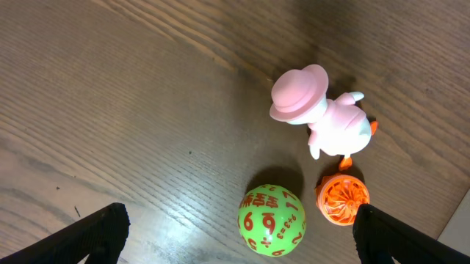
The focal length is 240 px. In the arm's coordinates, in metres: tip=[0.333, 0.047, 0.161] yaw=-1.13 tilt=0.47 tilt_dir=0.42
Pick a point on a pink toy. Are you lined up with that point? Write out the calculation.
Pink toy: at (343, 130)
Where the gripper would land: (233, 164)
Offset right in the image ≈ 0.103 m
Offset up in the image ≈ 0.038 m
Image right, in the arm's axes = (cos(yaw), sin(yaw)) = (cos(-1.13), sin(-1.13)) = (0.427, -0.904)
Image up, in the arm's axes = (-sin(yaw), cos(yaw)) = (0.904, 0.427)
Move = offset right × image right + offset up × image up = 0.103 × (0.427, -0.904) + 0.038 × (0.904, 0.427) = (0.078, -0.077) m
Target = tip + move = (0.333, 0.047) + (0.078, -0.077) = (0.411, -0.030) m
Length of the move = √(0.078² + (-0.077)²) = 0.110 m
Lined up (within 0.02 m)? 0.110 ≥ 0.02, so no
